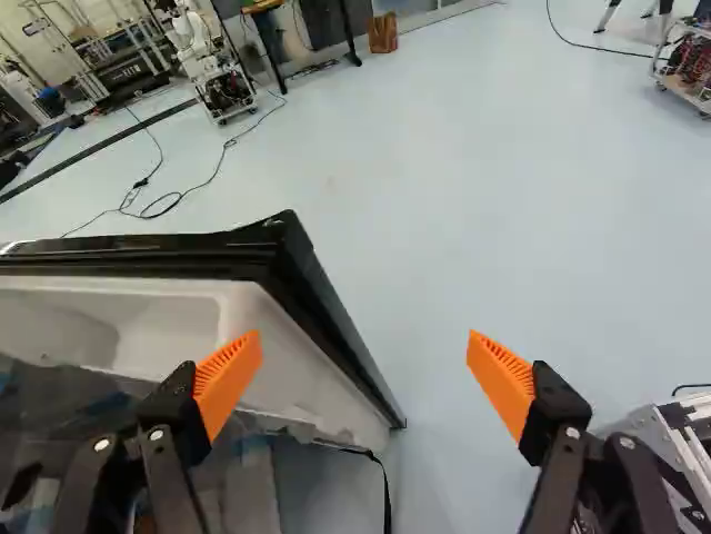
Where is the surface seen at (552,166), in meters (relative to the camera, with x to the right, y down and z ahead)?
(0.992, -0.599, 1.404)

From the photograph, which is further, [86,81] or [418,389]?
[86,81]

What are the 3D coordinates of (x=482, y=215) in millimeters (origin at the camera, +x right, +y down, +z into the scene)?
(565, -308, 1294)

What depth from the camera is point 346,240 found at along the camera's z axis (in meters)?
1.375

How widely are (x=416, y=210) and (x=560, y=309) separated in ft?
2.588

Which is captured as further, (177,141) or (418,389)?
(177,141)

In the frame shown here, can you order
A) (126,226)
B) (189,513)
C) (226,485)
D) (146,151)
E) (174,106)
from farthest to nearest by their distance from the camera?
1. (174,106)
2. (146,151)
3. (126,226)
4. (226,485)
5. (189,513)

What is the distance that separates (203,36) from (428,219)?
260.5 centimetres

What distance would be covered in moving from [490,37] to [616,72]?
1.451 m

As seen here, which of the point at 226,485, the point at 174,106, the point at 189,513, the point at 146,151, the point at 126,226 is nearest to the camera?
the point at 189,513

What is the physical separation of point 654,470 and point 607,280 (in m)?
1.187

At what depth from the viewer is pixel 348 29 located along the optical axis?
2893 mm

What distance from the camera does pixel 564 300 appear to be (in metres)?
0.963

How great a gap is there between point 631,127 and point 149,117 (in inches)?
202.38

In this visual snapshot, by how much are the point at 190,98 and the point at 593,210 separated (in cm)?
483.6

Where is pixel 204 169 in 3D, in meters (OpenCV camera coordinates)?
(-1.376, -0.926, 2.242)

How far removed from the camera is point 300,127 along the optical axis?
2345 millimetres

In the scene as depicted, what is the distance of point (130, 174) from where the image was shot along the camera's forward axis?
8.348ft

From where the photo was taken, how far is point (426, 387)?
0.872 meters

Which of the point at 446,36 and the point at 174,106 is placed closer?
the point at 446,36

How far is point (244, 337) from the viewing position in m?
0.164

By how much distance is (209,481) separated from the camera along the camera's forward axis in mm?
674

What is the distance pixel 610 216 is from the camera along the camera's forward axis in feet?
3.745
